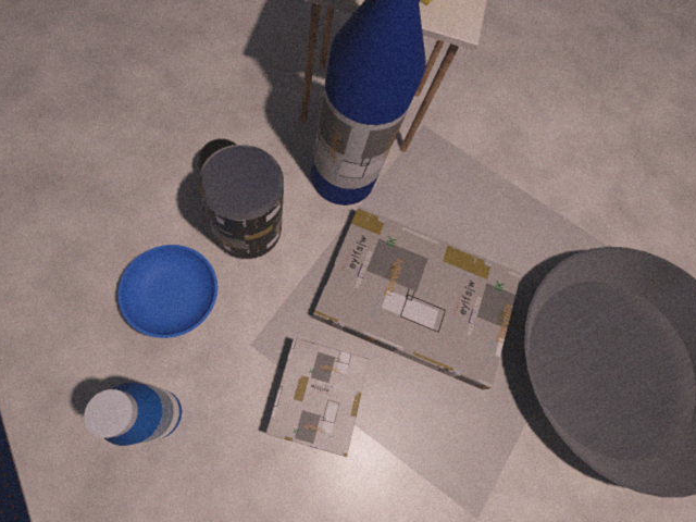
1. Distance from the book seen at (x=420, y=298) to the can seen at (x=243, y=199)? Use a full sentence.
In the real scene, the can seen at (x=243, y=199) and the book seen at (x=420, y=298) are separated by 20.8 cm, point to point.
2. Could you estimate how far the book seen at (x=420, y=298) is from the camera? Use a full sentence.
The image puts the book seen at (x=420, y=298) at a depth of 46.8 cm.
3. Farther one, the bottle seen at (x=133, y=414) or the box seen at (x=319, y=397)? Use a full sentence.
Out of the bottle seen at (x=133, y=414) and the box seen at (x=319, y=397), the one further from the camera is the box.
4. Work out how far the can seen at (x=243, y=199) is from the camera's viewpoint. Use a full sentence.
The camera is separated from the can seen at (x=243, y=199) by 37.7 cm.
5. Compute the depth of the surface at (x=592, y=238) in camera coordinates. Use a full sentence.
The distance between the camera and the surface at (x=592, y=238) comes out to 55.2 cm.
